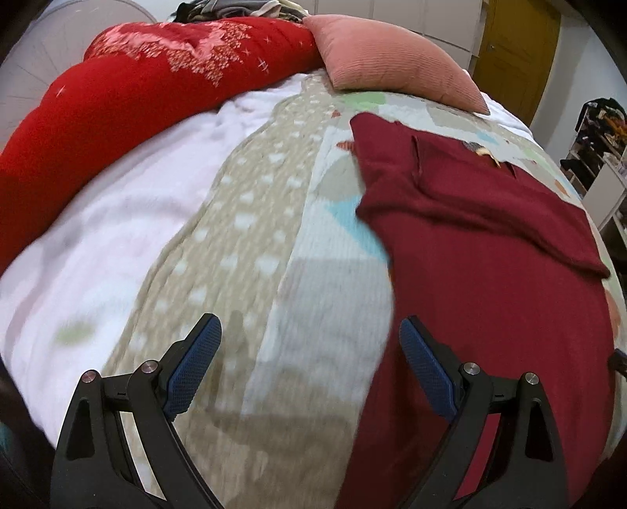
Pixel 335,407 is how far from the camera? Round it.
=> 11 centimeters.
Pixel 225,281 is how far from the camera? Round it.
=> 15 centimeters.
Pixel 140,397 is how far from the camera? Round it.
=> 5 centimeters.
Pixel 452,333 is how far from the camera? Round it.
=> 13 centimeters.
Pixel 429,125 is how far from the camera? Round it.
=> 33 centimeters.
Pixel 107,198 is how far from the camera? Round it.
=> 19 centimeters.
